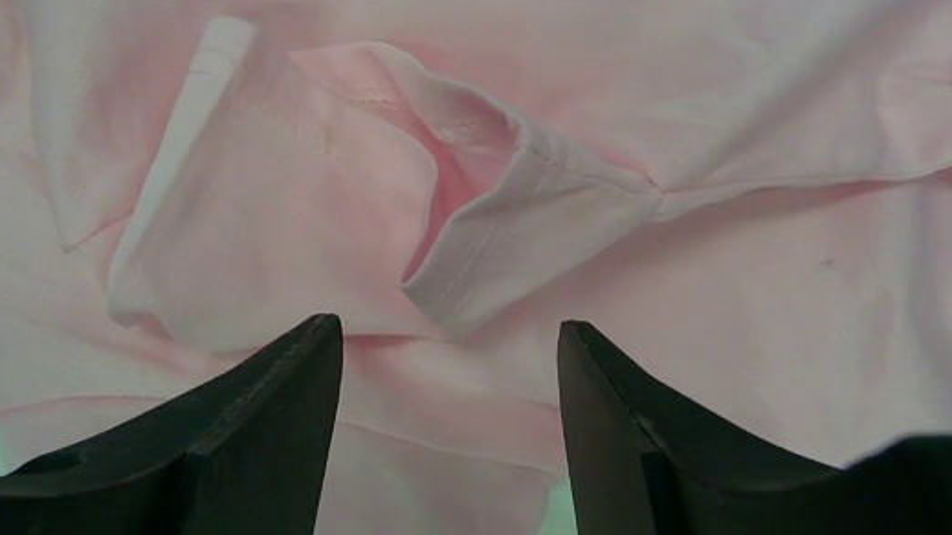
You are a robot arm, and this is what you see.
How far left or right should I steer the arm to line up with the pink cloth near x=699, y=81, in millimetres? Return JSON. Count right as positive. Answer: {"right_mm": 75}
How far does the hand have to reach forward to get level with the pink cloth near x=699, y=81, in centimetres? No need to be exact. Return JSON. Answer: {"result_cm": 10}
